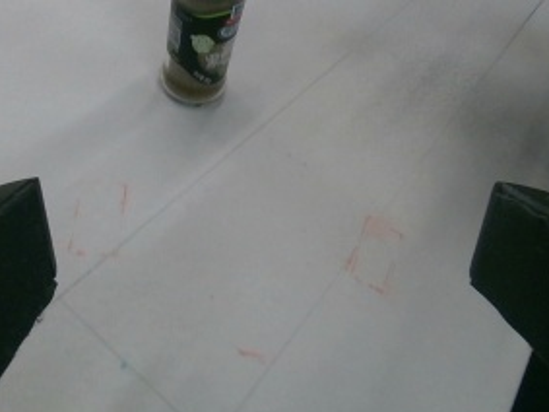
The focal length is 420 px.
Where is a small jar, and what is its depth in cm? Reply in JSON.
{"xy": [204, 24], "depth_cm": 21.1}
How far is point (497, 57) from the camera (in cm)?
37.3
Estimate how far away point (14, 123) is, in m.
0.226
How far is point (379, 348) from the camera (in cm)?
21.1
